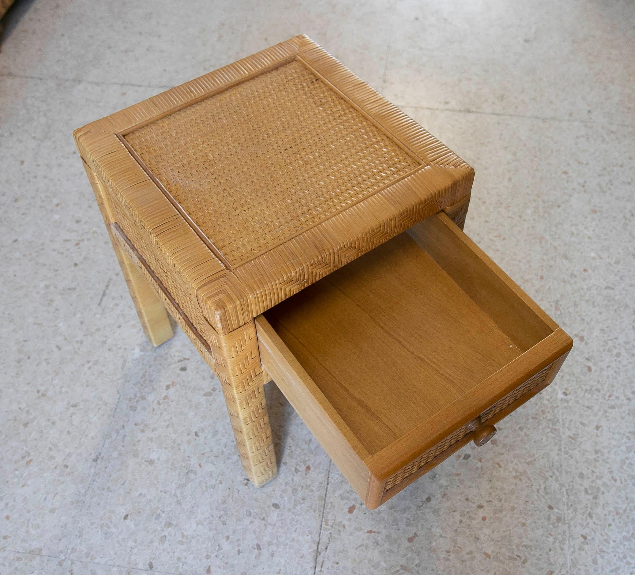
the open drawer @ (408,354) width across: 300 mm
